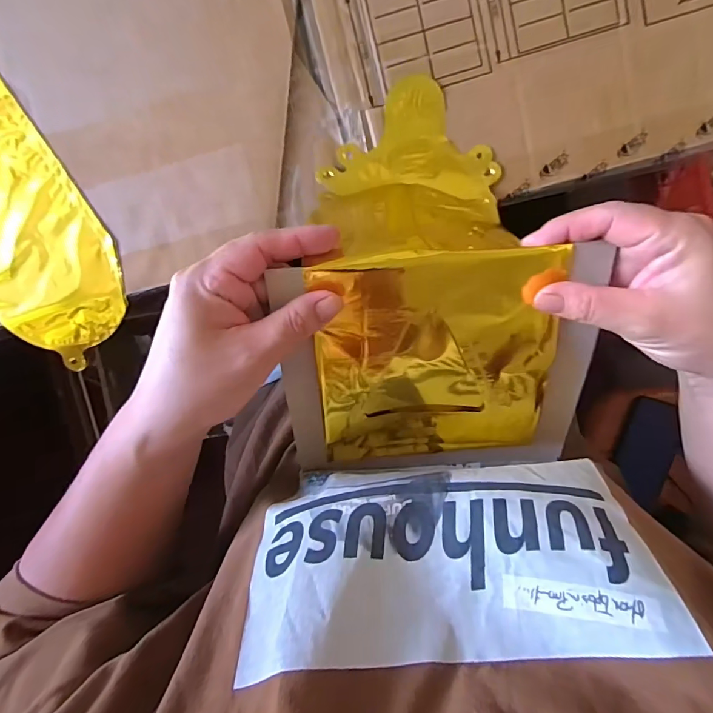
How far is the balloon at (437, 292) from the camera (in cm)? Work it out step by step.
Edges: (427, 75), (427, 456)
Real size ≈ 24.1 cm
Size in the image = 456 − 75 = 381 px
Focal length ≈ 430 px
Depth = focal length × real size / size in the image = 430 × 24.1 / 381 = 27.2 cm
